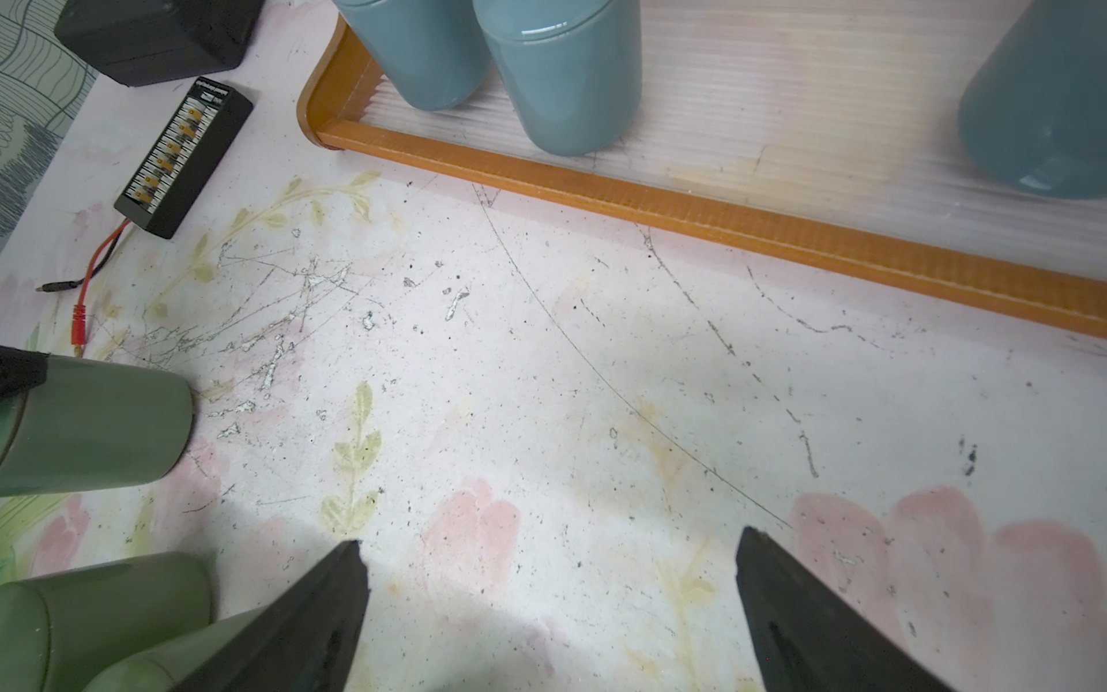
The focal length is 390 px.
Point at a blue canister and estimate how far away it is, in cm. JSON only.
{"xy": [567, 46], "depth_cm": 16.6}
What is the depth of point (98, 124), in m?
0.45
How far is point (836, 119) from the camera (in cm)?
20.9
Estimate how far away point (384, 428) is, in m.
0.24
